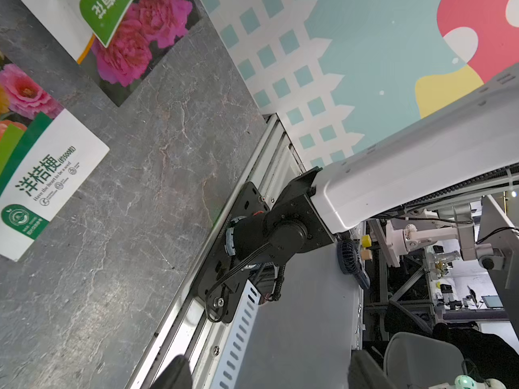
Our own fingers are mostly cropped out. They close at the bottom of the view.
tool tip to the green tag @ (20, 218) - 21 cm.
